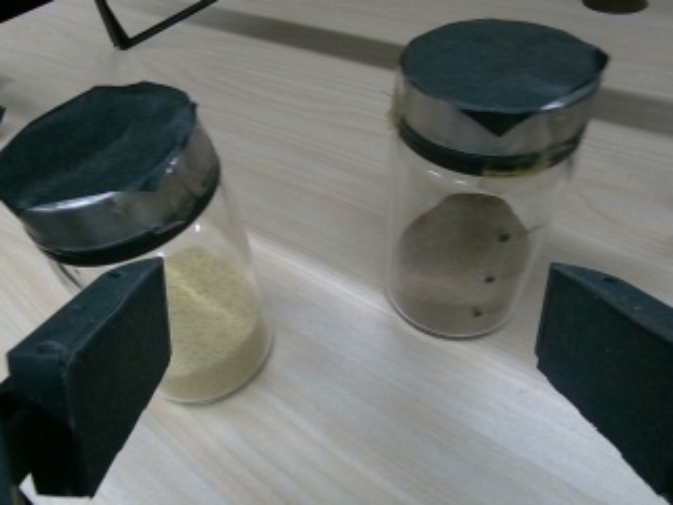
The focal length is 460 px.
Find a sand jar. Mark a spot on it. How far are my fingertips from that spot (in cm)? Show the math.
Where the fingertips would meet: at (346, 278), depth ≈ 11.2 cm
Sand jar: at (106, 175), depth ≈ 10.7 cm
Ahead = object depth - fingertip depth = 10.7 - 11.2 = -0.5 cm
Right of the fingertips ≈ -5.7 cm
Down from the fingertips ≈ -2.4 cm
Total distance = √(ahead² + right² + down²) = √((-0.5)² + (-5.7)² + (-2.4)²) = 6.2 cm
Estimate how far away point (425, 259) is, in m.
0.162
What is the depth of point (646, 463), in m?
0.066
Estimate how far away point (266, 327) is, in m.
0.186
